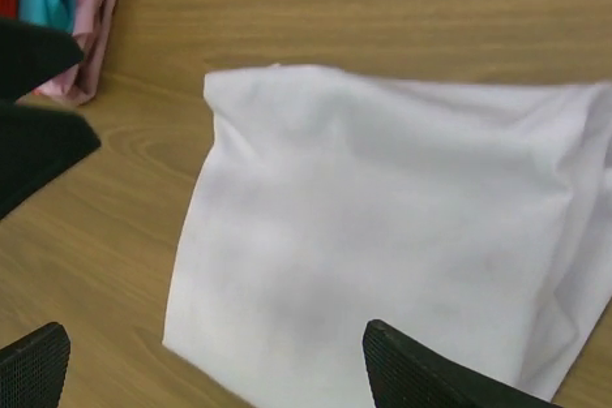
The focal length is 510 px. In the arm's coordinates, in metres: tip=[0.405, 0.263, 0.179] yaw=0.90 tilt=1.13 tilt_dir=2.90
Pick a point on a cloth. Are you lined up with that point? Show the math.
Cloth: at (471, 217)
Where the gripper would land, going straight down: (425, 322)
Offset right in the picture ≈ 0.036 m
Offset up in the picture ≈ 0.046 m
Picture right, in the arm's axes = (cos(yaw), sin(yaw)) = (cos(0.90), sin(0.90)) = (0.622, 0.783)
Picture up, in the arm's axes = (-sin(yaw), cos(yaw)) = (-0.783, 0.622)
Move = offset right * picture right + offset up * picture up = 0.036 * (0.622, 0.783) + 0.046 * (-0.783, 0.622) = (-0.014, 0.057) m
New position = tip + move = (0.405, 0.263) + (-0.014, 0.057) = (0.391, 0.320) m
Length of the move = sqrt((-0.014)^2 + 0.057^2) = 0.059 m
Lined up (within 0.02 m)? 0.059 >= 0.02, so no
